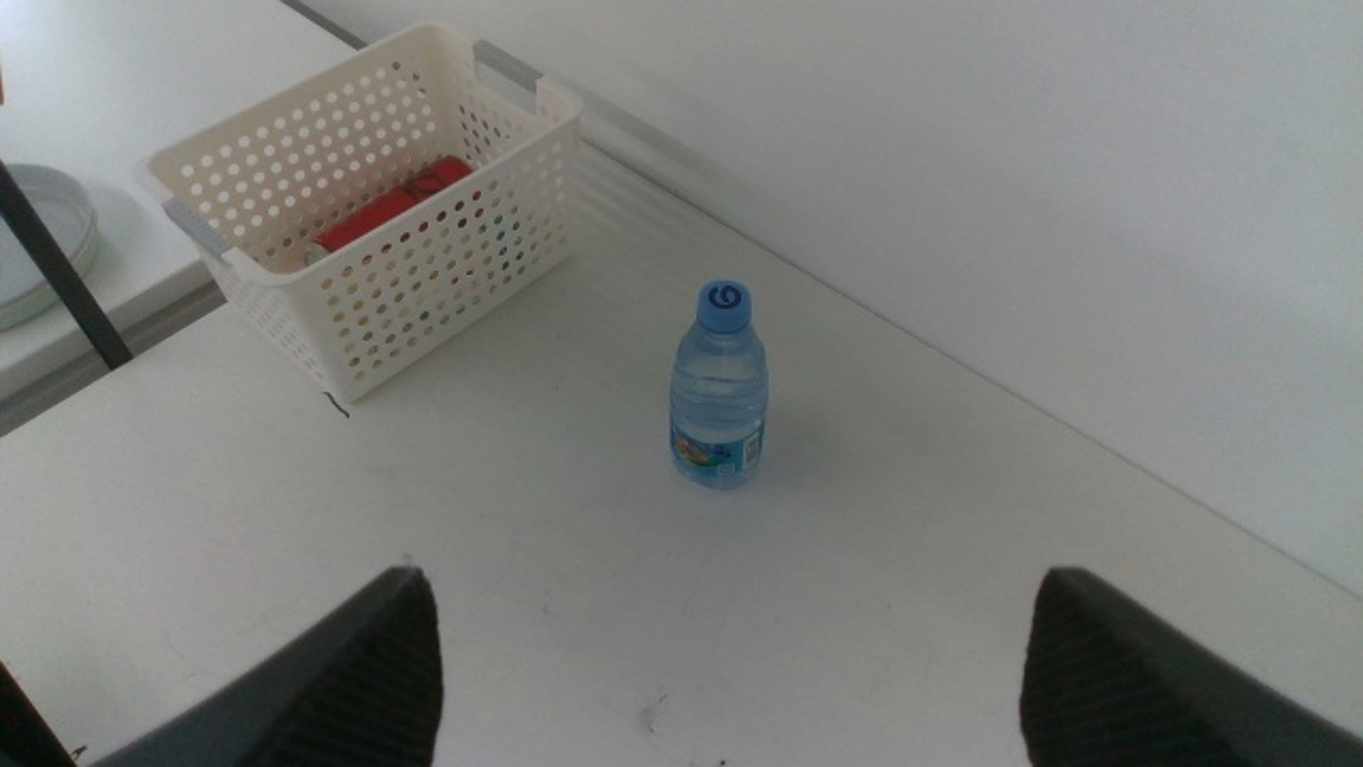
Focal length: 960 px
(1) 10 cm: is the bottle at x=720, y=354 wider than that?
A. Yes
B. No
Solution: B.
